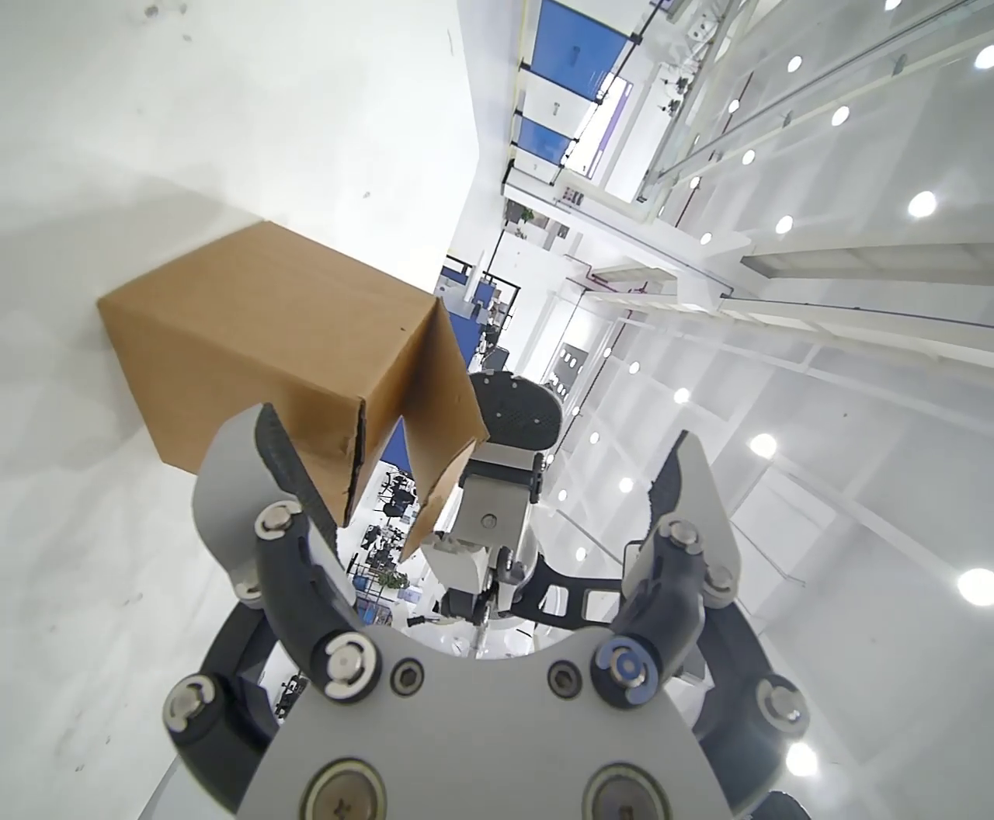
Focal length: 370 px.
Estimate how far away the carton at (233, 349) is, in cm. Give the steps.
Real size ≈ 11.5 cm
Opposite edges: (107, 294), (466, 451)
Size in the image = √((466 - 107)² + (451 - 294)²) = 392 px
Depth = focal length × real size / size in the image = 370 × 11.5 / 392 = 10.9 cm
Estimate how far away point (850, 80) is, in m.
3.356
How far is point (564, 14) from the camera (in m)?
3.066
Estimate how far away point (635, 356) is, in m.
9.273
